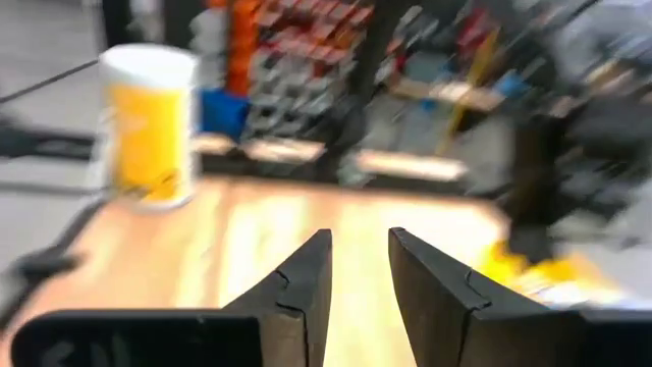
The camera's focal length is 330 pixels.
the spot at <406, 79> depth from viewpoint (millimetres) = 2179
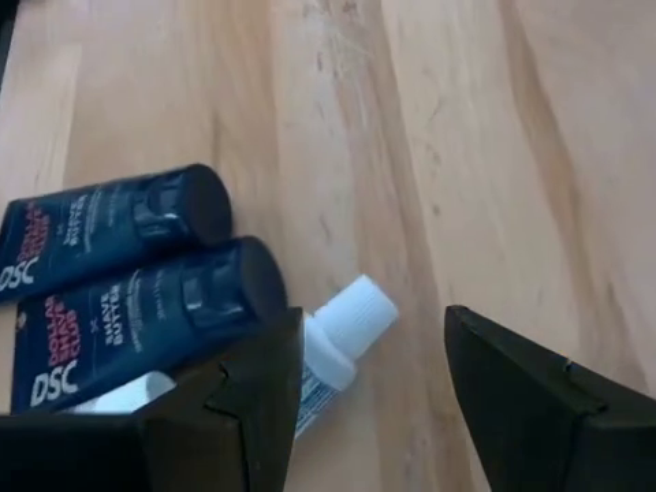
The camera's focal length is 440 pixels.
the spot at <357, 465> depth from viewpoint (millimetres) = 120
